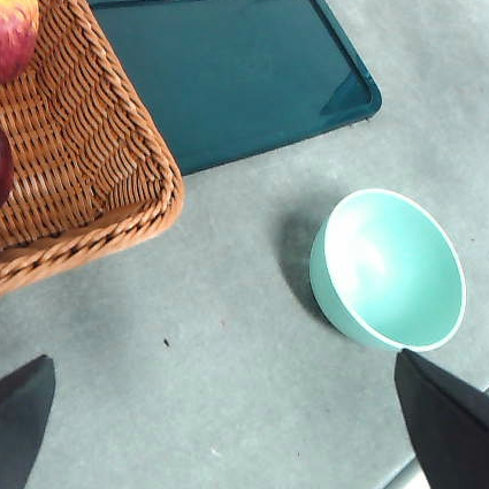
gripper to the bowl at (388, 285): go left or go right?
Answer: Right
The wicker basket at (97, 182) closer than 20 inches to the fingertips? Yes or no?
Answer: Yes
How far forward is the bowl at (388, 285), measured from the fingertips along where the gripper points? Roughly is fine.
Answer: Around 11 inches
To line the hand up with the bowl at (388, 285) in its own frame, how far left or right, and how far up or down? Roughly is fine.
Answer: Right: 5 inches, down: 4 inches
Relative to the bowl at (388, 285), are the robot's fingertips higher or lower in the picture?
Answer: Lower
